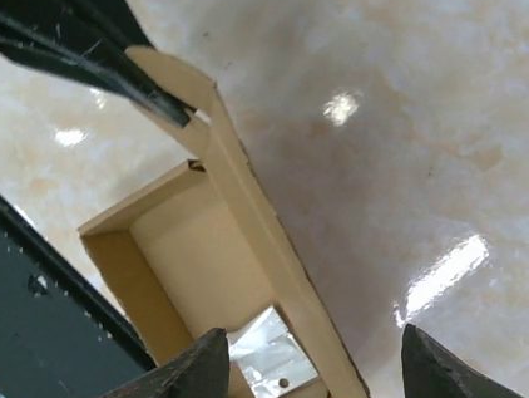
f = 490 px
The straight-line distance between the gripper tips and the box tray at pixel (177,249) is 24.2 cm.
